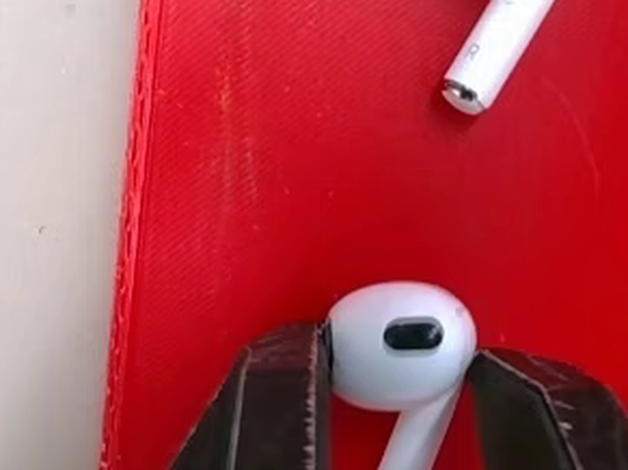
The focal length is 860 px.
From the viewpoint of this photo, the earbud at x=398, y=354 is 0.092 m away.
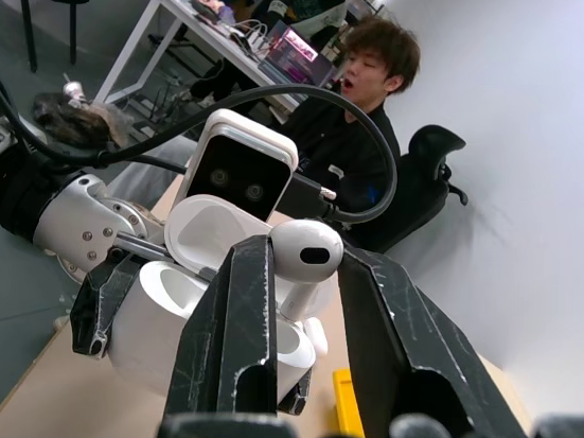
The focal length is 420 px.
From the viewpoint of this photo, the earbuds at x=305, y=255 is 0.094 m away.
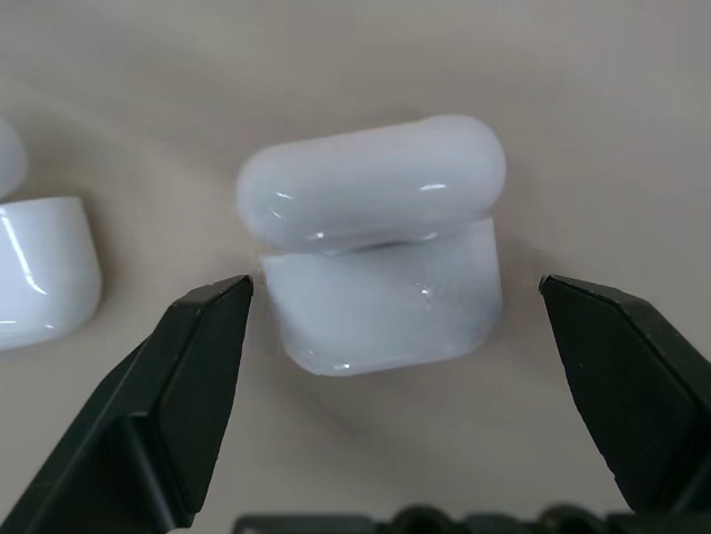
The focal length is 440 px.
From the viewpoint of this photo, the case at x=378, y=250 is 0.089 m away.
